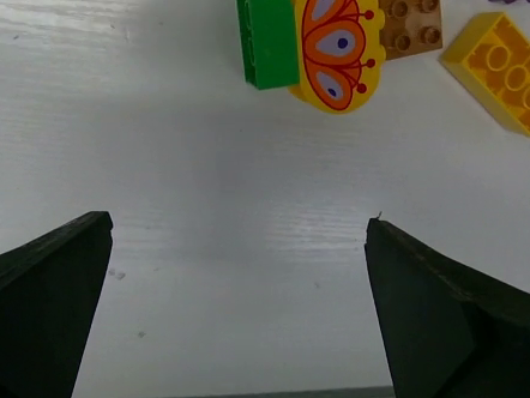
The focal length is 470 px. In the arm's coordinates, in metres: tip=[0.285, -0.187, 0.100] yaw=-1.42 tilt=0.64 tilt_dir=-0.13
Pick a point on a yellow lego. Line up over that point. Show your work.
Yellow lego: at (492, 59)
Going straight down, the gripper lands at: (206, 156)
Offset right in the picture ~ 0.143 m
Offset up in the picture ~ 0.049 m
Picture right, in the arm's axes = (cos(yaw), sin(yaw)) = (cos(-1.42), sin(-1.42)) = (0.150, -0.989)
Picture up, in the arm's axes = (-sin(yaw), cos(yaw)) = (0.989, 0.150)
Move = offset right * picture right + offset up * picture up = 0.143 * (0.150, -0.989) + 0.049 * (0.989, 0.150) = (0.070, -0.134) m
New position = tip + move = (0.285, -0.187) + (0.070, -0.134) = (0.355, -0.321) m
Length of the move = sqrt(0.070**2 + (-0.134)**2) = 0.151 m
Lined up already (within 0.02 m)? 0.151 >= 0.02, so no
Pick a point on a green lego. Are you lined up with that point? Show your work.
Green lego: at (266, 11)
Going straight down, the gripper lands at: (206, 156)
Offset right in the picture ~ 0.024 m
Offset up in the picture ~ 0.069 m
Picture right, in the arm's axes = (cos(yaw), sin(yaw)) = (cos(-1.42), sin(-1.42)) = (0.150, -0.989)
Picture up, in the arm's axes = (-sin(yaw), cos(yaw)) = (0.989, 0.150)
Move = offset right * picture right + offset up * picture up = 0.024 * (0.150, -0.989) + 0.069 * (0.989, 0.150) = (0.072, -0.013) m
New position = tip + move = (0.285, -0.187) + (0.072, -0.013) = (0.357, -0.200) m
Length of the move = sqrt(0.072**2 + (-0.013)**2) = 0.073 m
Lined up (within 0.02 m)? 0.073 >= 0.02, so no
